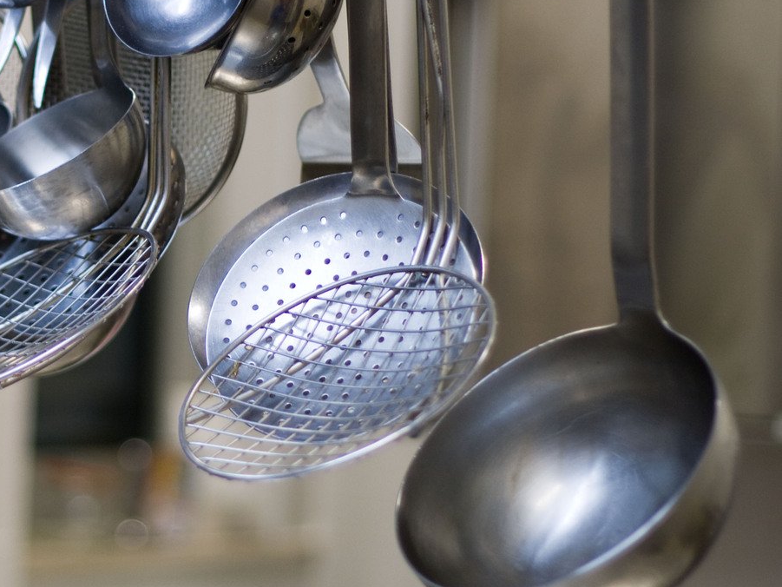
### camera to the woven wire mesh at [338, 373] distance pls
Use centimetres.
Around 107.8 centimeters

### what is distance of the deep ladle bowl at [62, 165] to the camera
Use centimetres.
Around 113.9 centimeters

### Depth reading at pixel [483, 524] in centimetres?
Around 113.7 centimeters

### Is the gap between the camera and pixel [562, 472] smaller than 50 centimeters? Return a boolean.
False

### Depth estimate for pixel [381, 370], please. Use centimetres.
Around 106.9 centimeters

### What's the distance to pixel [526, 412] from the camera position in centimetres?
Around 116.7 centimeters

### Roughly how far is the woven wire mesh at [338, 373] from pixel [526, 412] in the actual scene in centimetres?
Around 13.5 centimeters

